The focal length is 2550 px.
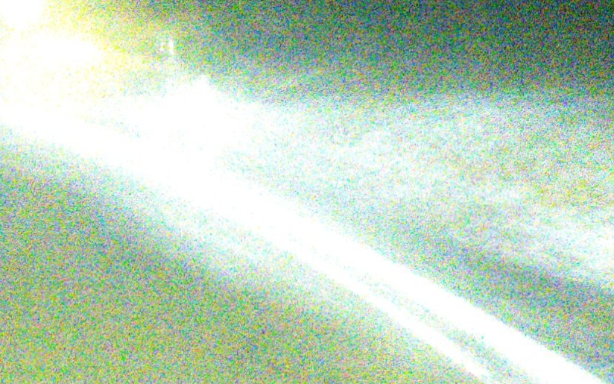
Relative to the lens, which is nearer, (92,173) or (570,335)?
(570,335)

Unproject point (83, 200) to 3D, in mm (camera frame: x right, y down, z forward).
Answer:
(-4524, 179, 51608)

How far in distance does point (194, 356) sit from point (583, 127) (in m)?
13.8

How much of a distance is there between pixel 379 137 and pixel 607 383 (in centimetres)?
2111

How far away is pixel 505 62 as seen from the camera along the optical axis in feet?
114

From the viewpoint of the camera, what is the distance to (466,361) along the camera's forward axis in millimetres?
12684

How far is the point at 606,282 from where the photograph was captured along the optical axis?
694 inches

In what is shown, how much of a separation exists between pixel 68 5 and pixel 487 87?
60.0 feet

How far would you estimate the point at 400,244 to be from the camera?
19684 millimetres

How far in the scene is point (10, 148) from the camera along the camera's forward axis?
2025 inches

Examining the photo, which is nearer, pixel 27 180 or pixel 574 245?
pixel 574 245

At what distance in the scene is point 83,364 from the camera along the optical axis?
483 inches

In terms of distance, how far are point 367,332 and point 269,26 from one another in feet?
125

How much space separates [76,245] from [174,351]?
38.7m

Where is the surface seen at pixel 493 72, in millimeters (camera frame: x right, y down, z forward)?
(2582, -1646, 35509)

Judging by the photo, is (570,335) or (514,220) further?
(514,220)

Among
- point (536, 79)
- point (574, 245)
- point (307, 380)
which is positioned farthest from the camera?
point (536, 79)

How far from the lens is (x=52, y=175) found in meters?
51.5

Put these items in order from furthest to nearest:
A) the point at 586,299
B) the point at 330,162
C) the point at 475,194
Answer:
the point at 330,162
the point at 475,194
the point at 586,299

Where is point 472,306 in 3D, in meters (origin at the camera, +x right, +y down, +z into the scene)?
(0.93, 0.64, 14.62)

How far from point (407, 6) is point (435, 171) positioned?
11693mm

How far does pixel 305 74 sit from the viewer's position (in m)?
44.6

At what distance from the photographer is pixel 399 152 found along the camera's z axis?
30193 millimetres
